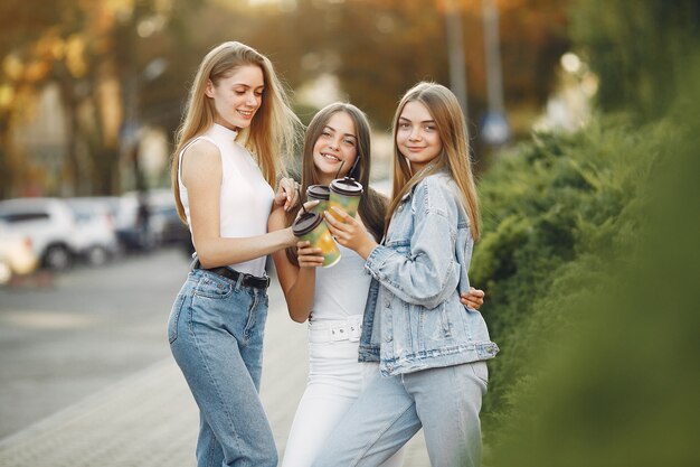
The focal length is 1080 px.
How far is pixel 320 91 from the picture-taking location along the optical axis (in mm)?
58781

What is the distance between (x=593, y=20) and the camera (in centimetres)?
1316

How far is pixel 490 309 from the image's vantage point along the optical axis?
19.4 ft

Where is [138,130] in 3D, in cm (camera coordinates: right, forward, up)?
(-1027, 5225, 499)

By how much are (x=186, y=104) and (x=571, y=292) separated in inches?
77.2

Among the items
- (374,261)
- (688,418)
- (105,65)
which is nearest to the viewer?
(688,418)

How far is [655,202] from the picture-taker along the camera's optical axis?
1.51 meters

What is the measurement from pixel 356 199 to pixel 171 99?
5737 cm

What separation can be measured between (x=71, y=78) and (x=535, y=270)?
40.2m

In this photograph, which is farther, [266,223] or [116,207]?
[116,207]

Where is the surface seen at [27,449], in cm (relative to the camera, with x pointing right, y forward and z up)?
(-215, 717, -144)

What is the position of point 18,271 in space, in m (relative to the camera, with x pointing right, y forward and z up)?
(-7.84, 25.48, -0.90)

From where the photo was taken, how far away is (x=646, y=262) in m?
1.52

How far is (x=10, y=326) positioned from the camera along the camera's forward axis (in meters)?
15.8

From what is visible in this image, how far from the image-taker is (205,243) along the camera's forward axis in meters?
3.59

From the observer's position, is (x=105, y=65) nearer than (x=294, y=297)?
No

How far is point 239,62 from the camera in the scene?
3865 mm

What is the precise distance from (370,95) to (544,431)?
1983 inches

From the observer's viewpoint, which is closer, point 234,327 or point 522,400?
point 522,400

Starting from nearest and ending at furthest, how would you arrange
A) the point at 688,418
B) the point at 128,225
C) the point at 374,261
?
the point at 688,418 → the point at 374,261 → the point at 128,225

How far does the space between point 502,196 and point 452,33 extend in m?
42.1

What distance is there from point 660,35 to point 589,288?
7.98m

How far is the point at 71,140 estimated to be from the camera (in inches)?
1826
